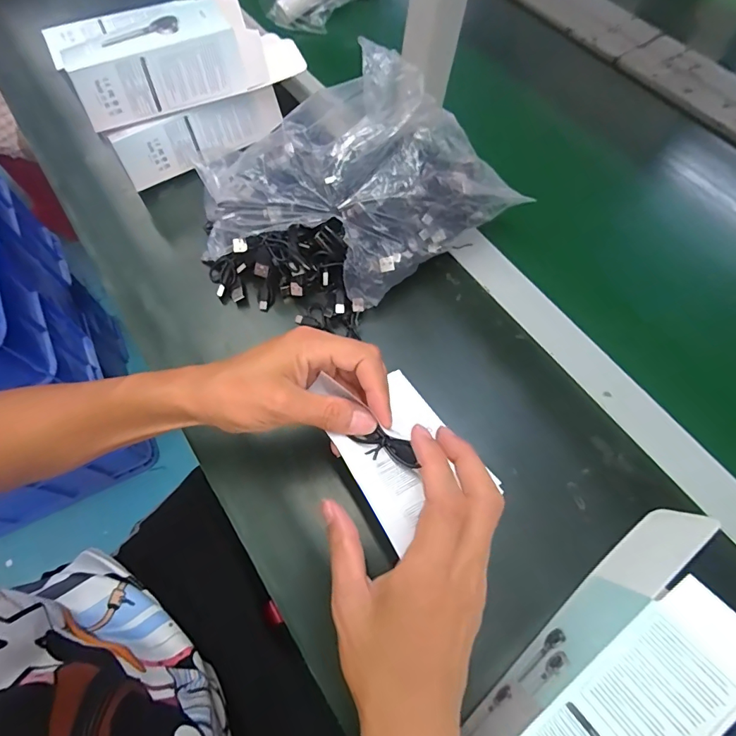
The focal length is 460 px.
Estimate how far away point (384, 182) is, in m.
0.33
